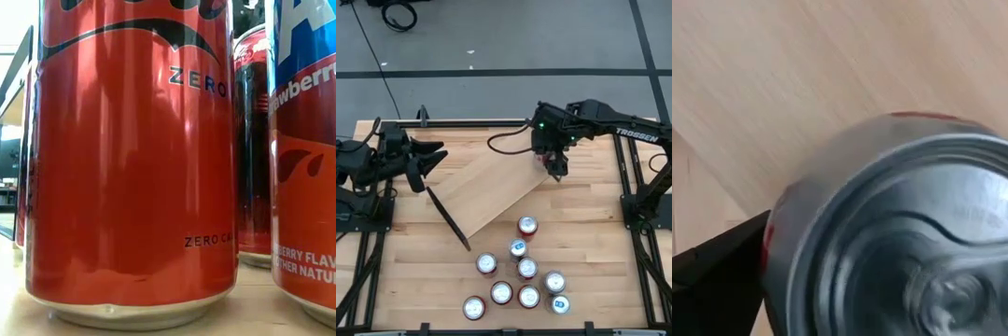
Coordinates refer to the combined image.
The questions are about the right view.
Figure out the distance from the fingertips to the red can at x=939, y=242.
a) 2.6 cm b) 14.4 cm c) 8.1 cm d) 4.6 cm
d

